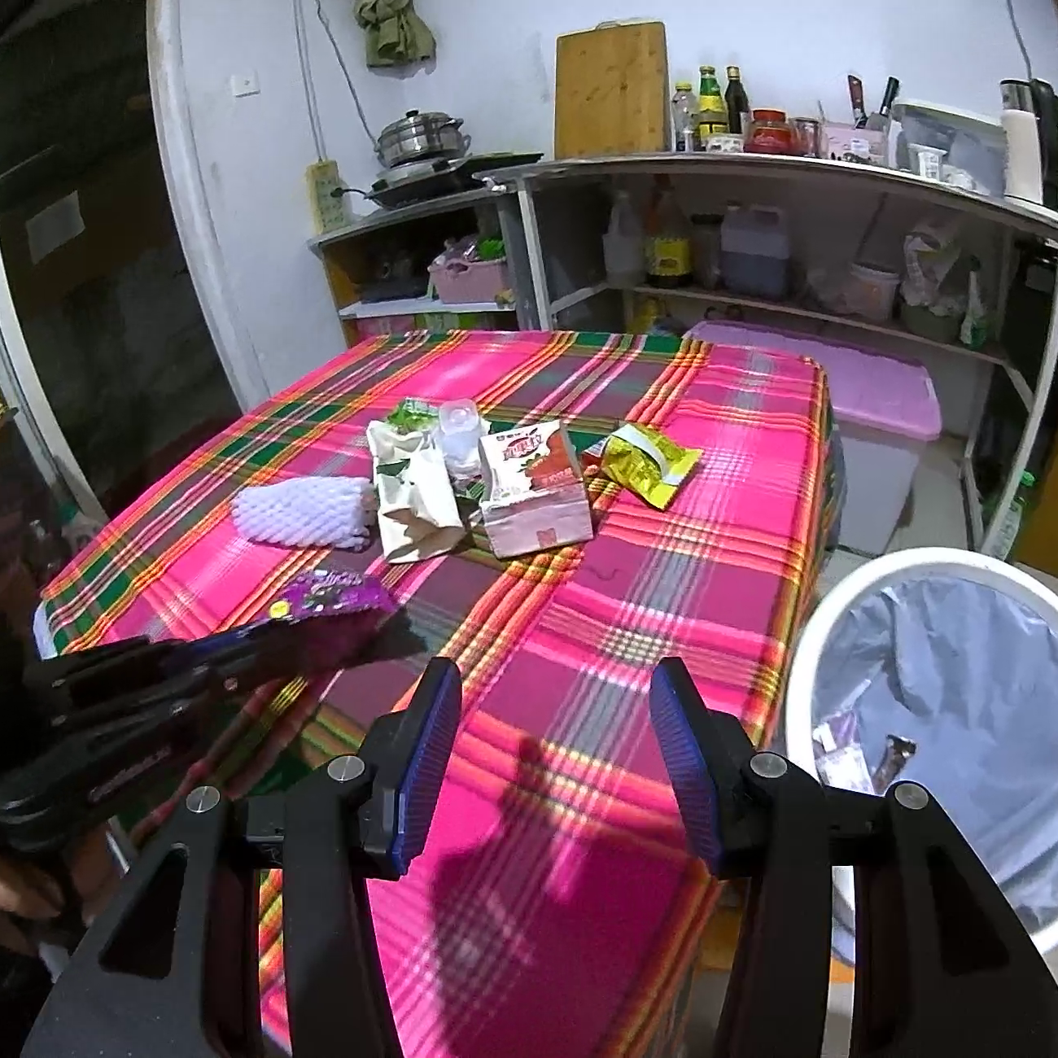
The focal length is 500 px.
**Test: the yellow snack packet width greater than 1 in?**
Yes.

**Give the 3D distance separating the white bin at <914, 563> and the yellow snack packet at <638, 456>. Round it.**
~7 in.

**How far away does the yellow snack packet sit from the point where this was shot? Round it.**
~11 in.

